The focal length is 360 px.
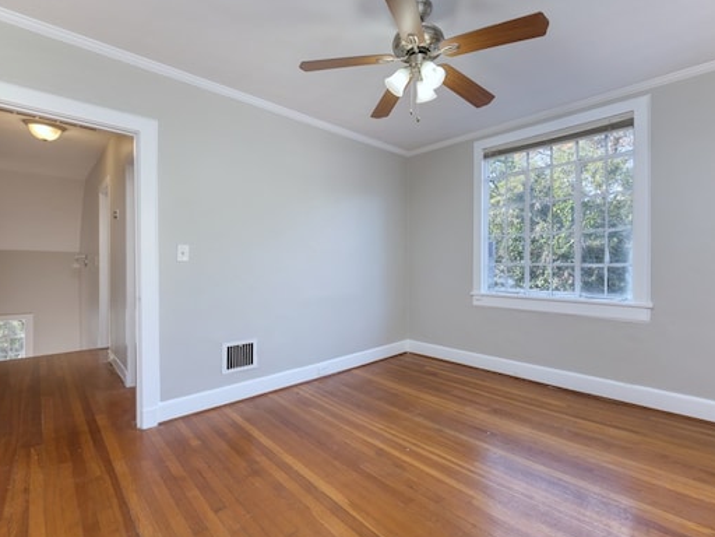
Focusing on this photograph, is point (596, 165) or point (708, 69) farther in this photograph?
point (596, 165)

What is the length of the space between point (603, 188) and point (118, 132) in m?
3.69

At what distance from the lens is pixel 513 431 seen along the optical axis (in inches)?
93.9

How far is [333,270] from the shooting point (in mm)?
3703

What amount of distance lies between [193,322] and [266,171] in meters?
1.37

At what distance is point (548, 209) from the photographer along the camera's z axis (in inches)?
130

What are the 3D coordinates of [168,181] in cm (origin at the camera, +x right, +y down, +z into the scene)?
(-133, -62, 265)

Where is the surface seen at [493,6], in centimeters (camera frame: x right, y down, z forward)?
(72, -137, 188)

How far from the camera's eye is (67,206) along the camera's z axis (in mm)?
6197

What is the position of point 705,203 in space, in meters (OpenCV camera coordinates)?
(2.47, -0.46, 2.43)

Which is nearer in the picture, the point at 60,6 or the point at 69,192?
the point at 60,6

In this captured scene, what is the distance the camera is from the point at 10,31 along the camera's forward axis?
2118mm

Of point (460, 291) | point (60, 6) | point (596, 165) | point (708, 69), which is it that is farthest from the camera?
point (460, 291)

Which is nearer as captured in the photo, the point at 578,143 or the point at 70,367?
the point at 578,143

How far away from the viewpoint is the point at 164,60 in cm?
252

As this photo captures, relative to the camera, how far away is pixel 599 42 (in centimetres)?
217

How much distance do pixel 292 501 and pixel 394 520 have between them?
497 mm

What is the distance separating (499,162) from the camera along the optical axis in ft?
12.1

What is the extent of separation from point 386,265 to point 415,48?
266 centimetres

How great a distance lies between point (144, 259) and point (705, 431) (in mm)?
3934

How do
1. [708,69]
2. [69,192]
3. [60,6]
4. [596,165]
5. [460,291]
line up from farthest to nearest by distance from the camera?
[69,192], [460,291], [596,165], [708,69], [60,6]

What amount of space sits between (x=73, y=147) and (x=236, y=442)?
4.32 m

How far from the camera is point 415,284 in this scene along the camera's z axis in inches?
174
